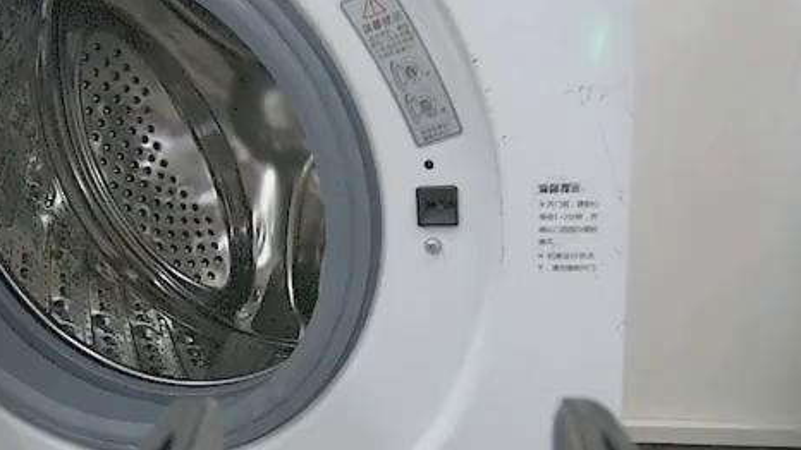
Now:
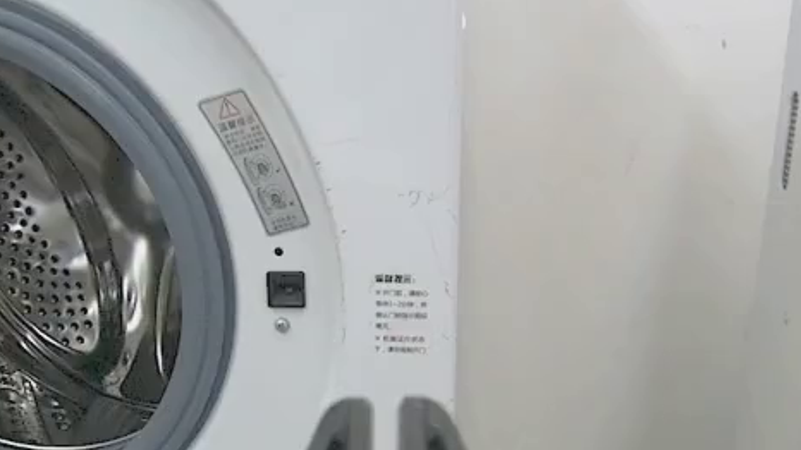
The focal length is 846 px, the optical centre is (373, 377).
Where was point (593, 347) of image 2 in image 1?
[753, 269]
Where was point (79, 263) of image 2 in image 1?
[208, 197]
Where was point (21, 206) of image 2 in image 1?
[149, 142]
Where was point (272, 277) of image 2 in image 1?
[421, 193]
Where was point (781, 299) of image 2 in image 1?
out of view
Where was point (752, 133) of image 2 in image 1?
out of view
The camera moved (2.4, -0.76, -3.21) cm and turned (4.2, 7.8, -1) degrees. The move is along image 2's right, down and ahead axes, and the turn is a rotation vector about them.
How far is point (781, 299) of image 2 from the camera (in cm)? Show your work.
Same point in image 1: out of view, so can't triangulate
Depth by eye ≈ 73.1 cm
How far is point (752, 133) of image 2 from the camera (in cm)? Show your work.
Same point in image 1: out of view, so can't triangulate
Depth by eye ≈ 88.5 cm
